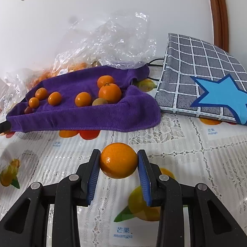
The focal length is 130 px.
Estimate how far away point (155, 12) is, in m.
0.354
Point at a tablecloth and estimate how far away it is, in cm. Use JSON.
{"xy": [211, 166], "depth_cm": 11.9}
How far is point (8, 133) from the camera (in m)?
0.261
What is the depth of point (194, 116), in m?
0.180
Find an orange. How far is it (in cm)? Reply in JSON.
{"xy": [118, 160], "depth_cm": 10.3}
